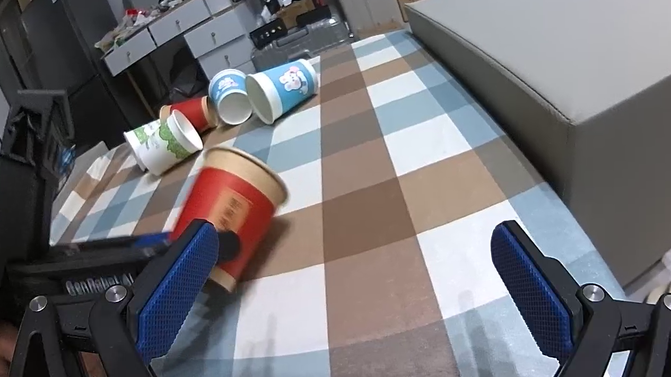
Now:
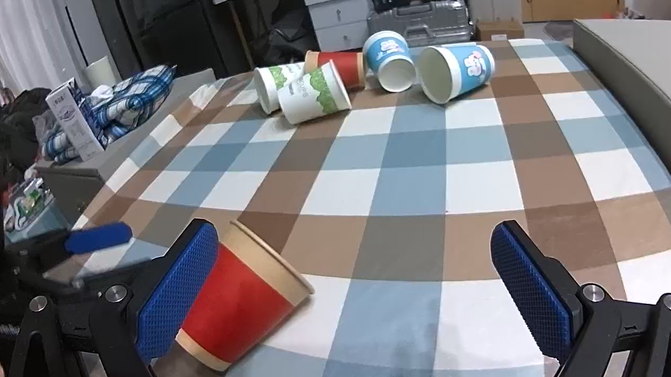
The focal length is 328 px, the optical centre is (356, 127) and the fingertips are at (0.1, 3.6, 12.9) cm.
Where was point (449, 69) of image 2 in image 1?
[264, 92]
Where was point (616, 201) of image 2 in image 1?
[423, 170]
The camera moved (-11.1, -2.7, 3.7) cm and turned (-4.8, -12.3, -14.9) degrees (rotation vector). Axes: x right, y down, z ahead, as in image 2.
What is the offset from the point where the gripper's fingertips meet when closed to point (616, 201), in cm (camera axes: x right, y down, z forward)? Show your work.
In image 1: (423, 170)
Lens distortion: too large to triangulate
Depth by eye ≈ 19.2 cm
Right of the camera ≈ 20.4 cm
Down from the camera ≈ 5.8 cm
Offset = (right, down, depth) - fingertips = (20.4, 5.8, 19.2) - (0.1, 3.6, 12.9) = (20.3, 2.2, 6.3) cm
Would closing now pinch that exact spot? no
